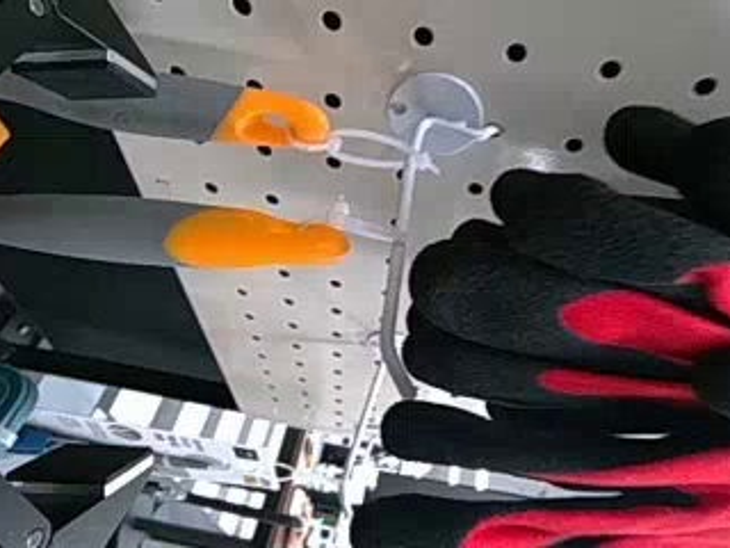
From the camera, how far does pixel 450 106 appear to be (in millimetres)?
169

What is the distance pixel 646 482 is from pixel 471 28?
0.427 ft

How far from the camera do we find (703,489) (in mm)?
103

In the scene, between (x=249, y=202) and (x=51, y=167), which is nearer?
(x=249, y=202)

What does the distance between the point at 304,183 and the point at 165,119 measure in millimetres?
72

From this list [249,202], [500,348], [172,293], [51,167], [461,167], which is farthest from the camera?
[172,293]

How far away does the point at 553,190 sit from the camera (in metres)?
0.069

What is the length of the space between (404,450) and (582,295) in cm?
4.5

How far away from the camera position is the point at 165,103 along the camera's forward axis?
0.156 meters

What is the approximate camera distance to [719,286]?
2.67 inches

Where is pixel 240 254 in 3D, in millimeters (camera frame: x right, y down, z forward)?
(-30, -5, 123)

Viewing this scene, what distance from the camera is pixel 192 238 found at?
4.83 inches

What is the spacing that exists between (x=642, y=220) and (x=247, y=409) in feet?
1.568

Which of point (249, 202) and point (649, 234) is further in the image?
point (249, 202)

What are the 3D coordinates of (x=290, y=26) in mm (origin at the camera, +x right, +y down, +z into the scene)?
(-24, -80, 160)

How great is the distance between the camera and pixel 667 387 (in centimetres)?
9.5

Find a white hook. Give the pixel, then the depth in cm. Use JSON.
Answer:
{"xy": [432, 108], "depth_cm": 17.1}

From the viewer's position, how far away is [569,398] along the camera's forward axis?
0.316 feet
